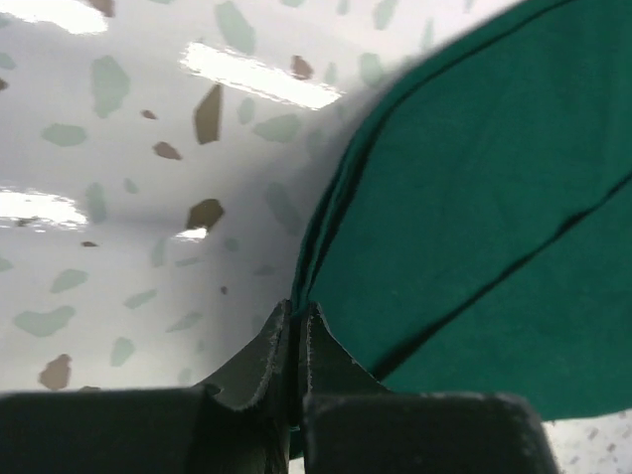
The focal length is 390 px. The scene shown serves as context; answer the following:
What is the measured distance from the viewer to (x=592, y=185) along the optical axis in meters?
0.284

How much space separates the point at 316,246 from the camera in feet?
0.677

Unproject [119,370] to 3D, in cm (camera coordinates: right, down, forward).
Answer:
(-9.8, 6.6, 19.2)

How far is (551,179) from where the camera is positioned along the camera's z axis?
0.265 meters

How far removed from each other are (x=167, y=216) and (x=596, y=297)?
14.23 inches

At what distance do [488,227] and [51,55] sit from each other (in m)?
0.248

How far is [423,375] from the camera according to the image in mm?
281

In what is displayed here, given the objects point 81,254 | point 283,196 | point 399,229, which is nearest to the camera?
point 81,254

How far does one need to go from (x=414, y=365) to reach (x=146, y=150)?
0.222 metres

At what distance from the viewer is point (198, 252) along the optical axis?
18.5 cm

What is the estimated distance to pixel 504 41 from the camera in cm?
20.7

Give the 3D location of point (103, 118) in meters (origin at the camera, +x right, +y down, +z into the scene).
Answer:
(-0.081, -0.045, 0.149)

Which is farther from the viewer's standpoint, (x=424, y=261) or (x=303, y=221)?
(x=424, y=261)

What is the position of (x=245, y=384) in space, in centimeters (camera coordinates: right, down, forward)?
(-1.4, 2.8, 7.4)

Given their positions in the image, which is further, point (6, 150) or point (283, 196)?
point (283, 196)

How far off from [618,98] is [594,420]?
17.11 inches

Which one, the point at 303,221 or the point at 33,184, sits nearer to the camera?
the point at 33,184

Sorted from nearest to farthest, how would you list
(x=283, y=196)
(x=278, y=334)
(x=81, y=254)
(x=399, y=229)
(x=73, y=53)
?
(x=278, y=334), (x=73, y=53), (x=81, y=254), (x=283, y=196), (x=399, y=229)

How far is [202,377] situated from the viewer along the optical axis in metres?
0.214

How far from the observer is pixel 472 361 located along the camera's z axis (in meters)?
0.296

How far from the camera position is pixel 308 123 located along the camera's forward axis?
0.182m

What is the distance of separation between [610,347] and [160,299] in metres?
0.413

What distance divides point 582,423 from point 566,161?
15.51 inches
